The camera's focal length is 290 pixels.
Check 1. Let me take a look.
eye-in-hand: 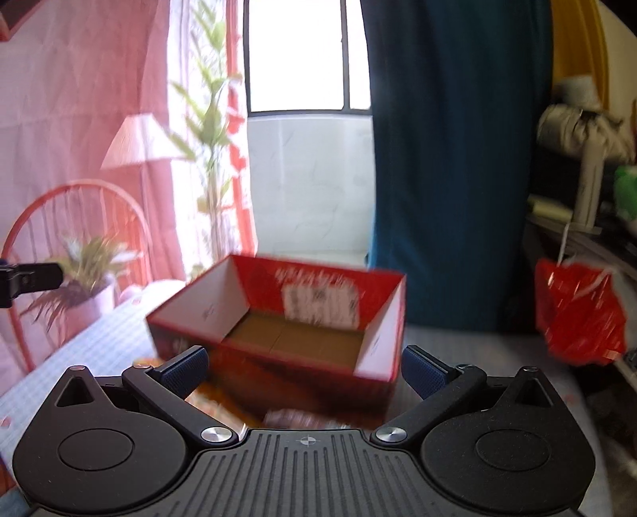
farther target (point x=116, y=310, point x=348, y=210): point x=348, y=210
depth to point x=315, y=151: 74.6 inches
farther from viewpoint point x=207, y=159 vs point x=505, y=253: point x=207, y=159
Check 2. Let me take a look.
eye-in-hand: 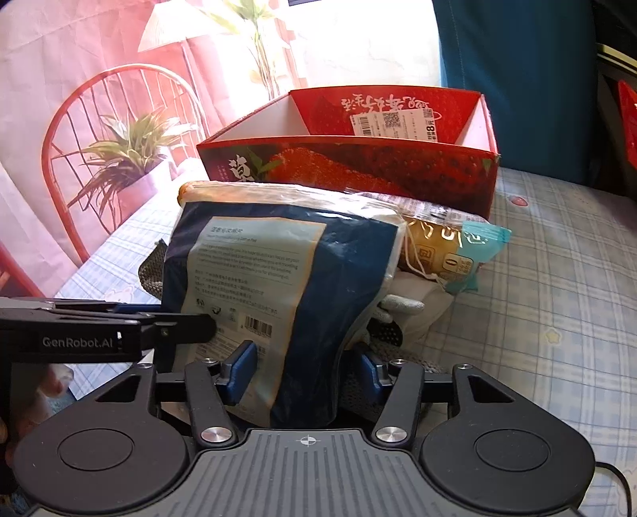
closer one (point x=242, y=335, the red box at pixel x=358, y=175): point x=242, y=335
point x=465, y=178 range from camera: 7.5 inches
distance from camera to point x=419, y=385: 3.0 inches
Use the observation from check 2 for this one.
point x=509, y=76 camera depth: 11.3 inches
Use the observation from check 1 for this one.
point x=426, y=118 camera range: 15.3 inches
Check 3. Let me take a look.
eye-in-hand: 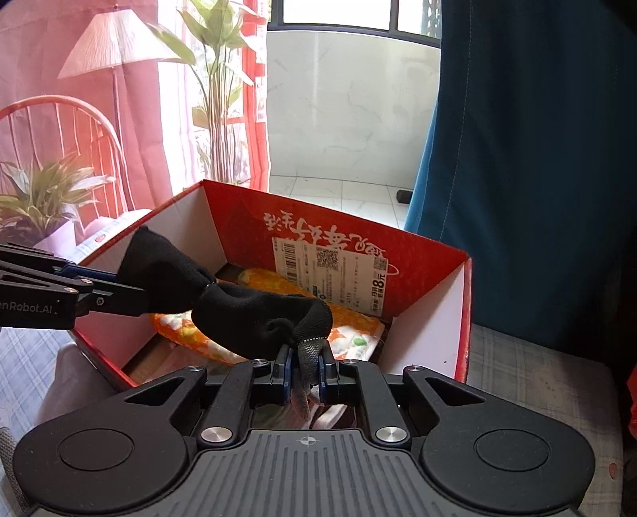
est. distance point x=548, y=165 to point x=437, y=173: 5.0 inches
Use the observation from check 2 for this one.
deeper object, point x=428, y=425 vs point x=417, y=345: point x=417, y=345
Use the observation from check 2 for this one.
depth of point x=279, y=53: 29.6 inches
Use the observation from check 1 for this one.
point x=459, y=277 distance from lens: 18.6 inches
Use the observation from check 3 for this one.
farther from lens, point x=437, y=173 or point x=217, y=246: point x=217, y=246
